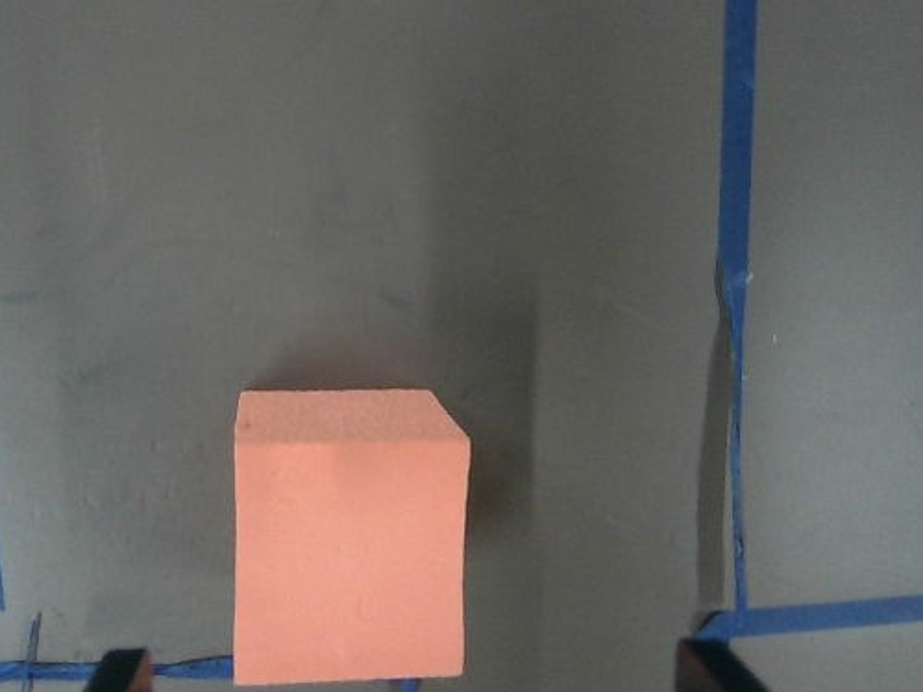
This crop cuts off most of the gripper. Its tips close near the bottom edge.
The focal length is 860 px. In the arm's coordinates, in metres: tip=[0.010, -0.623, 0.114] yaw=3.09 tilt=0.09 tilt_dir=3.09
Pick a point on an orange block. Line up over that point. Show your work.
Orange block: at (350, 487)
Spot straight below the gripper: (374, 565)
Offset right in the picture ≈ -0.005 m
Offset up in the picture ≈ 0.020 m
Picture right, in the arm's axes = (cos(yaw), sin(yaw)) = (cos(3.09), sin(3.09)) = (-0.999, 0.052)
Picture up, in the arm's axes = (-sin(yaw), cos(yaw)) = (-0.052, -0.999)
Move = offset right × picture right + offset up × picture up = -0.005 × (-0.999, 0.052) + 0.020 × (-0.052, -0.999) = (0.004, -0.020) m
Target = tip + move = (0.010, -0.623) + (0.004, -0.020) = (0.014, -0.643) m
Length of the move = √(0.004² + (-0.020)²) = 0.02040 m
Lined up before moving (within 0.02 m)? 0.02040 ≥ 0.02, so no
